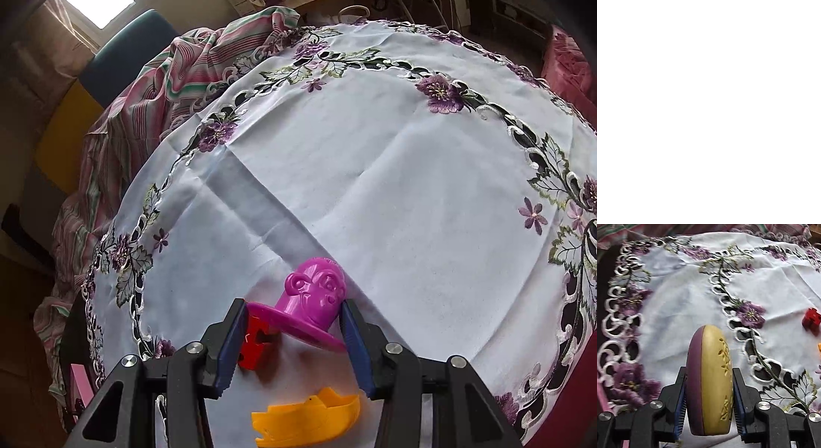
When the embroidered tablecloth at pixel (682, 288) and the spot at (631, 425) are compared by camera distance, the farther is the embroidered tablecloth at pixel (682, 288).
In terms of distance to the camera, between the spot at (672, 349) and the spot at (688, 293) the larger belongs to the spot at (688, 293).
In camera coordinates, the spot at (681, 245) has a depth of 372 mm.
Of the spot at (667, 279) and the spot at (617, 248), nearest the camera position is the spot at (667, 279).
The depth of the spot at (631, 263) is 305 mm.
